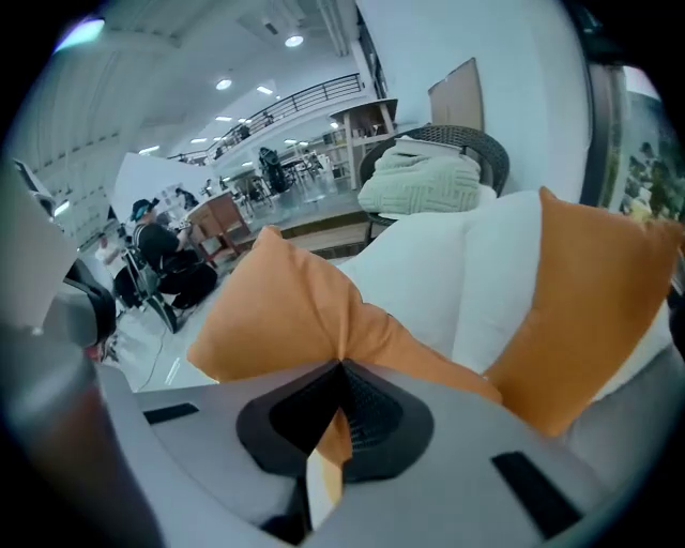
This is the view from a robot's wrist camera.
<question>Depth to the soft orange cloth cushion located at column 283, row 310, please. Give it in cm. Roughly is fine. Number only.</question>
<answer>12</answer>
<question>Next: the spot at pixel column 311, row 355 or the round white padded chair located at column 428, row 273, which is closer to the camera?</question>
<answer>spot at pixel column 311, row 355</answer>
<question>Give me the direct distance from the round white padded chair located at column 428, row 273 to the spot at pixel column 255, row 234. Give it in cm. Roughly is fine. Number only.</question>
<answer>176</answer>
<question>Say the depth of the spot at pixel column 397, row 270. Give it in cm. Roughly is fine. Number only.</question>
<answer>32</answer>
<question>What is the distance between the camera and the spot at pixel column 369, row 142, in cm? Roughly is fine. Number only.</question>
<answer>125</answer>
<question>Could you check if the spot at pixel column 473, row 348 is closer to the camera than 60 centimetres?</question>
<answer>Yes.</answer>
